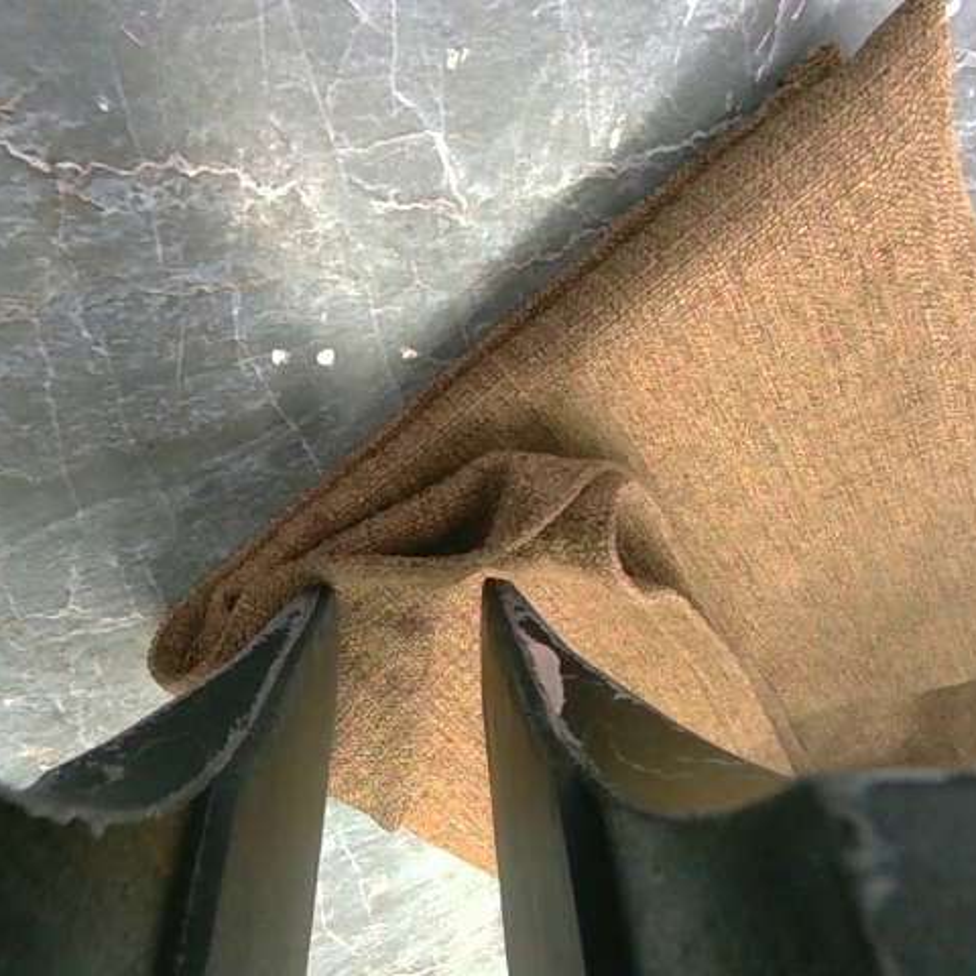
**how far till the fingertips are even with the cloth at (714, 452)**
1.2 in

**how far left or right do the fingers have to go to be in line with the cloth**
2.3 in right

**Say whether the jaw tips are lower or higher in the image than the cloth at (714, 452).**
lower

